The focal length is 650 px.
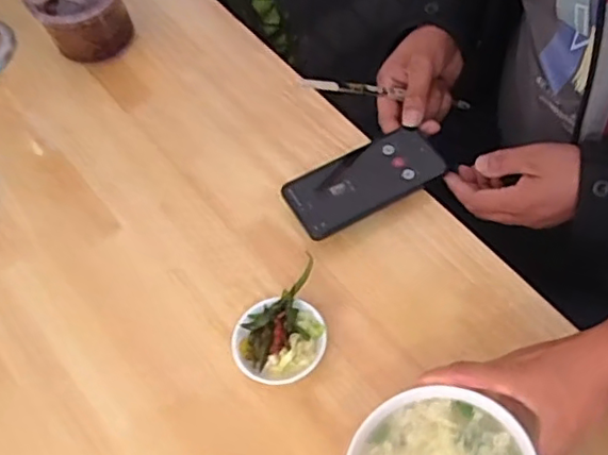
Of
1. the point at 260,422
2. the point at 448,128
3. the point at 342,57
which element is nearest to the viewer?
the point at 260,422

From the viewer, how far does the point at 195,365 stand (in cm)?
64.0

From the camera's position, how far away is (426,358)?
0.599 m

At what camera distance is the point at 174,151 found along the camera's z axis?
78.9 cm

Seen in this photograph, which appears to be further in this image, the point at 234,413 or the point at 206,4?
the point at 206,4

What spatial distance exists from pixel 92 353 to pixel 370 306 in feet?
0.904

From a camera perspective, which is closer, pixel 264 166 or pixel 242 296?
pixel 242 296

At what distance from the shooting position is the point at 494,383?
0.488 m

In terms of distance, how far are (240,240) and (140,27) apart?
36.7 centimetres

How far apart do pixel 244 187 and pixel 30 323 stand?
10.07 inches

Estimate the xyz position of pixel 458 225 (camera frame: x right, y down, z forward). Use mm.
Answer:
(163, -1, 675)

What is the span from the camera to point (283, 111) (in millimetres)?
796

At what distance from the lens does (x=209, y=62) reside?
854 mm

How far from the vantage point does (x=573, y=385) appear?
18.00 inches

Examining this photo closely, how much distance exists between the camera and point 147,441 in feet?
1.968

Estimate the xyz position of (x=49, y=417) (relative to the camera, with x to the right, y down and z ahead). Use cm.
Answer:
(-23.3, 17.9, 62.9)

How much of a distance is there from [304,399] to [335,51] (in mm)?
746

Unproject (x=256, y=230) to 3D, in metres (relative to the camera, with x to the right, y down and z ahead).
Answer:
(-0.048, 0.005, 0.713)

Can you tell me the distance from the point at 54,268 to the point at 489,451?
487 mm

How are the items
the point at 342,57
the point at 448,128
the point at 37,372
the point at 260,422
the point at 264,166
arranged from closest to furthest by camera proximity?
1. the point at 260,422
2. the point at 37,372
3. the point at 264,166
4. the point at 448,128
5. the point at 342,57

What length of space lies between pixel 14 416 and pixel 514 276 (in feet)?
1.620

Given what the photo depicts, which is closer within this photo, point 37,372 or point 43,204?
point 37,372

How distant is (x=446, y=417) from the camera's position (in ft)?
1.667
